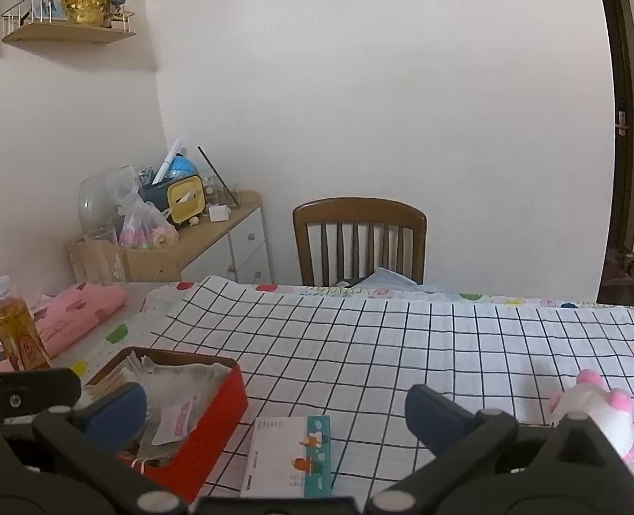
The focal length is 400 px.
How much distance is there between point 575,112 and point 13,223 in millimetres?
1664

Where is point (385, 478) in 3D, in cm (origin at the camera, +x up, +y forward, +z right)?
(-21.5, 34.7, 7.2)

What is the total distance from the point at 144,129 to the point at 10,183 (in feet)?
1.99

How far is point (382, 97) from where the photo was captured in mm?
1207

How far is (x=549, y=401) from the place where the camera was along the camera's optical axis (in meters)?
0.41

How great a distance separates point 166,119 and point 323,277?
2.742ft

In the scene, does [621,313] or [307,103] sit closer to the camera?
[621,313]

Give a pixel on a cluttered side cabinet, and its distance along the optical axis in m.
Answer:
(201, 233), 1.090 m

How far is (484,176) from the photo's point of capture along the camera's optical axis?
4.023ft

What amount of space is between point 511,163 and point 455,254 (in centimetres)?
37.4

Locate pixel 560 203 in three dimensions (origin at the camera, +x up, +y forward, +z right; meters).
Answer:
(0.204, 1.190, 0.844)

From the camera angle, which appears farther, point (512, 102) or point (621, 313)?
point (512, 102)

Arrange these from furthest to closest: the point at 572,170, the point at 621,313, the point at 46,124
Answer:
the point at 572,170 → the point at 46,124 → the point at 621,313

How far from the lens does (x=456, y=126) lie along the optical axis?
1.19 m

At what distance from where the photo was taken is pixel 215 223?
1193mm

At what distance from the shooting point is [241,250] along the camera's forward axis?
123.2cm

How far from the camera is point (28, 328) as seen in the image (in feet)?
1.59

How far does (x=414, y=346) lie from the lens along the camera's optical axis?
0.56 m
